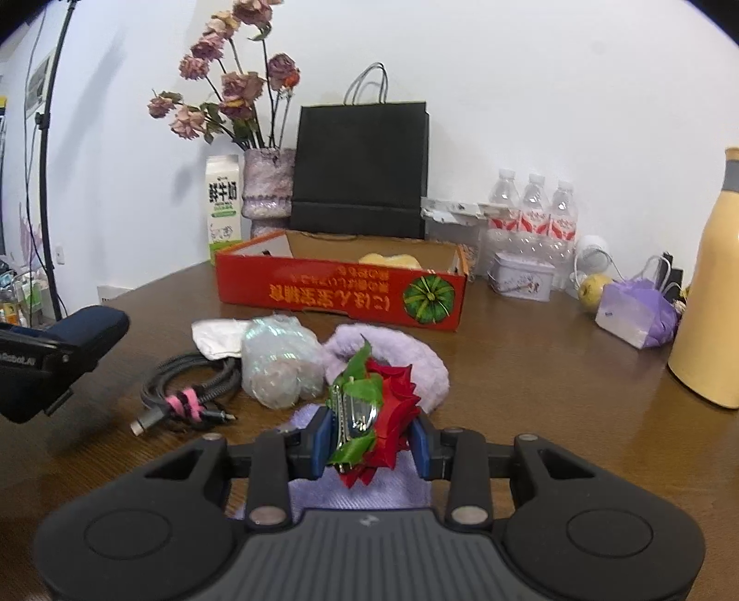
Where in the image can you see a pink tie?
[193,407]

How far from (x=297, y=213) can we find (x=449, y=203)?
289 mm

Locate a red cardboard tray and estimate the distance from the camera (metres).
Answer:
(342, 291), 0.403 metres

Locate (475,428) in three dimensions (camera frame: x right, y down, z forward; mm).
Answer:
(78, 70, 239)

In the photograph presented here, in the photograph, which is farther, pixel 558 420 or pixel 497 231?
pixel 497 231

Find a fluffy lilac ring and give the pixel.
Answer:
(415, 355)

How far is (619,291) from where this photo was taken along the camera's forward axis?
40.4 cm

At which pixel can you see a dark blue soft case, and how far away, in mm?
(94,326), 204 mm

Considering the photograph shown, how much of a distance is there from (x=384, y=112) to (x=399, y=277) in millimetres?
355

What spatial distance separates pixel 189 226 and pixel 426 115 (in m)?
0.696

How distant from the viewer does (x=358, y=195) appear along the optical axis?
588 millimetres

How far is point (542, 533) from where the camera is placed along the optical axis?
47mm

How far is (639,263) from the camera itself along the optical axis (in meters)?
0.573

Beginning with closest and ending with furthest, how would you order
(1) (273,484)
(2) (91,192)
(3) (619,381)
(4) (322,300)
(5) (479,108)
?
1. (1) (273,484)
2. (3) (619,381)
3. (4) (322,300)
4. (5) (479,108)
5. (2) (91,192)

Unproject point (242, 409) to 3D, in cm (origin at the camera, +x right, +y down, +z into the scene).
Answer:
(-9.6, 5.7, 24.2)

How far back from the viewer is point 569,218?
555mm

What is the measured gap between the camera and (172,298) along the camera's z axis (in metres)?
0.466

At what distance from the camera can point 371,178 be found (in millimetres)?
569

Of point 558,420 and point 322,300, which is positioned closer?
point 558,420

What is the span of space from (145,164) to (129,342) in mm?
818

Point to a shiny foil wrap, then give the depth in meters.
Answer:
(369, 410), 0.129 meters

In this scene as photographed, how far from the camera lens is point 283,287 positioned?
41.8cm

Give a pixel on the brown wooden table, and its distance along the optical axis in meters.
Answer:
[530, 370], 0.320 meters
